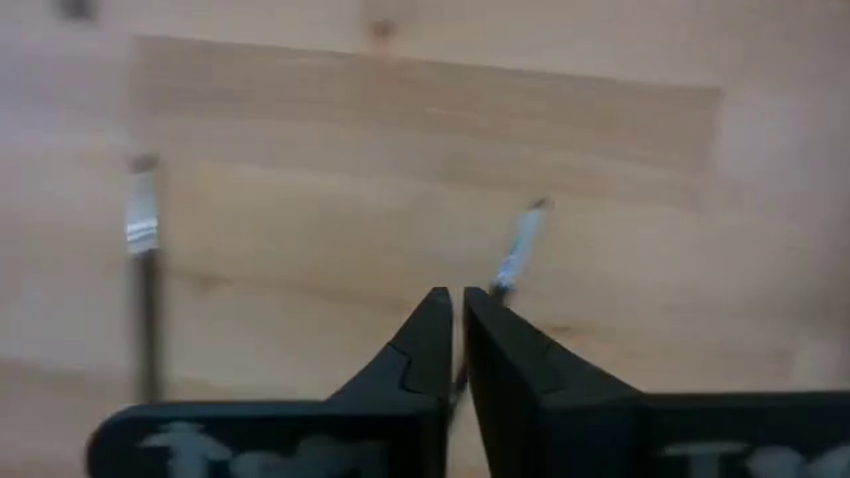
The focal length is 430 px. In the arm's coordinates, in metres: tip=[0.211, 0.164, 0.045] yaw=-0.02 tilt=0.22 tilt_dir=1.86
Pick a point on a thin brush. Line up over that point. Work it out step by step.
Thin brush: at (517, 252)
Where the gripper would land: (460, 262)
Offset right in the picture ≈ 0.021 m
Offset up in the picture ≈ 0.004 m
Picture right, in the arm's axes = (cos(yaw), sin(yaw)) = (cos(-0.02), sin(-0.02)) = (1.000, -0.020)
Picture up, in the arm's axes = (-sin(yaw), cos(yaw)) = (0.020, 1.000)
Move = offset right × picture right + offset up × picture up = 0.021 × (1.000, -0.020) + 0.004 × (0.020, 1.000) = (0.021, 0.004) m
New position = tip + move = (0.211, 0.164) + (0.021, 0.004) = (0.232, 0.168) m
Length of the move = √(0.021² + 0.004²) = 0.021 m
Lined up already (within 0.02 m)? 0.021 ≥ 0.02, so no
